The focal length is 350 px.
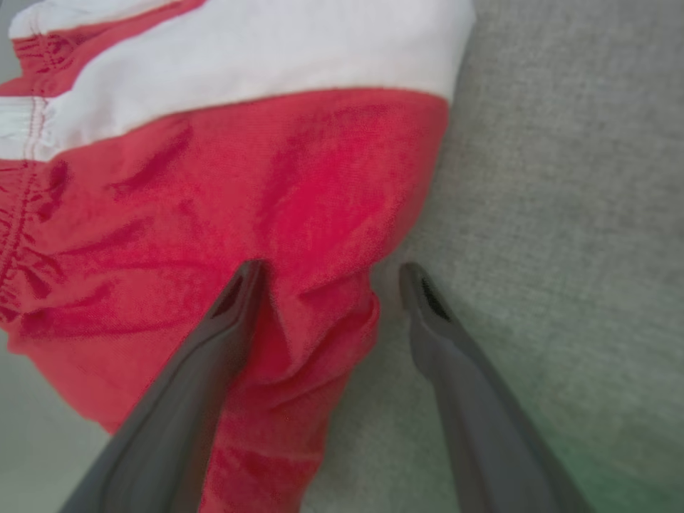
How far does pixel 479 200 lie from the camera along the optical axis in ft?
0.34

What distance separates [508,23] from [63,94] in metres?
0.16

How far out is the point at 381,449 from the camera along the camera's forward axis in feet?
0.36

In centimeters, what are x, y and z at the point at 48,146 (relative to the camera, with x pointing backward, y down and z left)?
(-12.7, -4.2, 11.1)

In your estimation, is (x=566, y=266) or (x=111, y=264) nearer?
(x=566, y=266)

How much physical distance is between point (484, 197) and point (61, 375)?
6.29 inches

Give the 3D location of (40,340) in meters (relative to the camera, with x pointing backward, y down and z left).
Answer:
(-0.128, 0.032, 0.113)

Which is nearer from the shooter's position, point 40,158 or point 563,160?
point 563,160

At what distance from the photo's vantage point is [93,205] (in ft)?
0.41

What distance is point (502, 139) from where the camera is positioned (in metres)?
0.10

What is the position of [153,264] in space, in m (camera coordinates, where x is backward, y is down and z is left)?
(-0.121, 0.003, 0.066)

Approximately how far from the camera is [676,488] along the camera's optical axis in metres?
0.08

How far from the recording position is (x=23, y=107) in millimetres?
129

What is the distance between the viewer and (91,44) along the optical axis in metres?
0.13

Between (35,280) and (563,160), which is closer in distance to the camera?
(563,160)

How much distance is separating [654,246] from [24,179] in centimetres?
20.6

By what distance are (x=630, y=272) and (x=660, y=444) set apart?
1.62 inches

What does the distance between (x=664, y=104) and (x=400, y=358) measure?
9.7 centimetres

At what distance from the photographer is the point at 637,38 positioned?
91mm

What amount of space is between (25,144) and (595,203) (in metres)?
0.20

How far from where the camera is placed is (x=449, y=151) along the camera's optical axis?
107 millimetres
